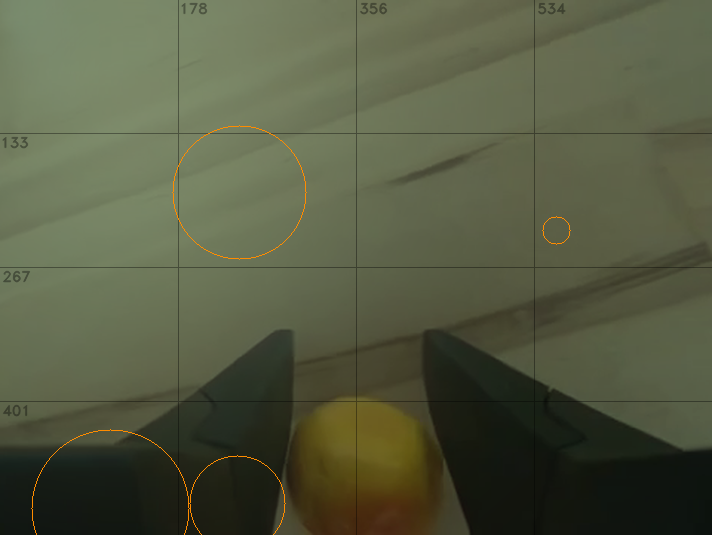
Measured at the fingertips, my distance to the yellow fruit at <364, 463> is 28mm.
